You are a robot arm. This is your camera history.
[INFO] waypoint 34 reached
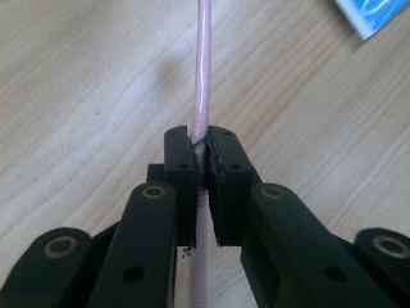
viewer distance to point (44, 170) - 145 millimetres
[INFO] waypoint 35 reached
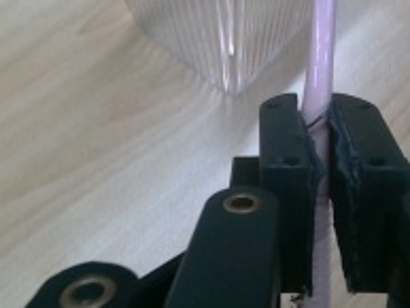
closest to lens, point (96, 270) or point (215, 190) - Point (96, 270)
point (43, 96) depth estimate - 271 millimetres
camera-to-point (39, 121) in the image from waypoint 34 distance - 146 millimetres
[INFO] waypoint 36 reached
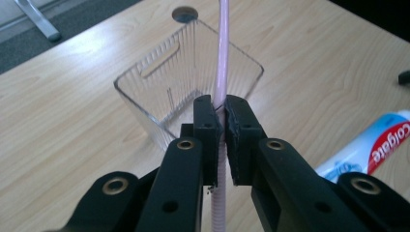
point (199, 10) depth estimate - 395 millimetres
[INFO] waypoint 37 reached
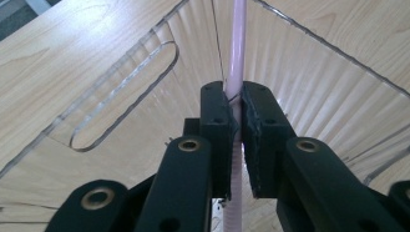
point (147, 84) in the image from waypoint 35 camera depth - 269 millimetres
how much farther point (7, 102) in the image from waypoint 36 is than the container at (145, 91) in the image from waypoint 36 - 72 millimetres
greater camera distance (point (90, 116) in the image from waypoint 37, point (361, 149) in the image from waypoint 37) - Point (90, 116) in the image from waypoint 37
